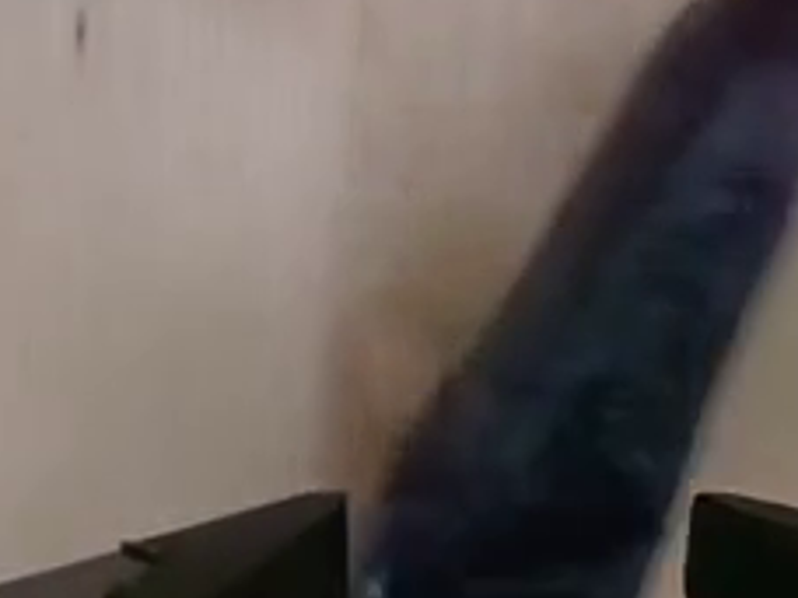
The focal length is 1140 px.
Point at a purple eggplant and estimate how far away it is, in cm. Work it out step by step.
Pixel: (603, 438)
Endpoints: (459, 367), (689, 460)
Span in the image = √((689 − 459)² + (460 − 367)²) = 248 px
Actual span ≈ 3.5 cm
Depth = focal length × actual span ÷ span in the image = 1140 × 3.5 ÷ 248 = 16.1 cm
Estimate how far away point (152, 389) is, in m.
0.164
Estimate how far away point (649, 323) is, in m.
0.153
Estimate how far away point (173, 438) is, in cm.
16.5
